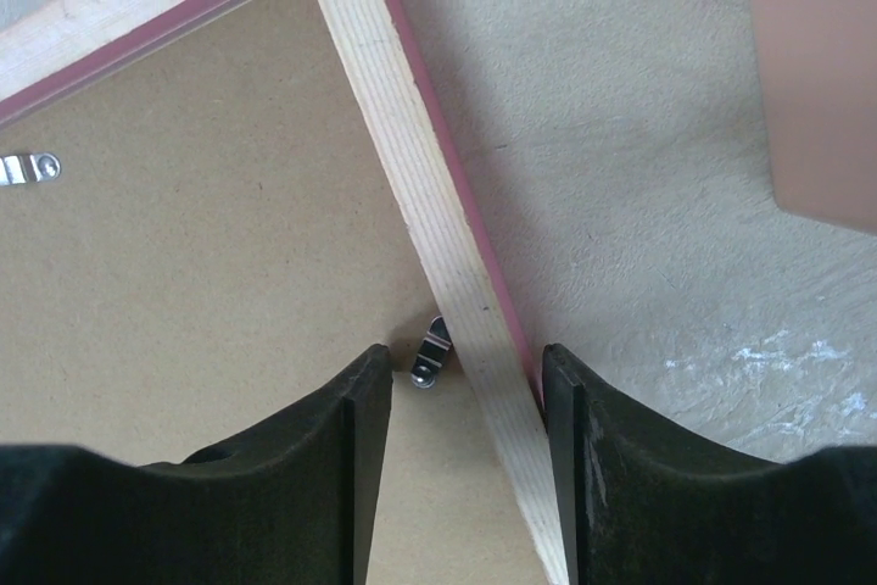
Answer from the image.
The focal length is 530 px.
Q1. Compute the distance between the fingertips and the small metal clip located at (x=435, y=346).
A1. 1.1 cm

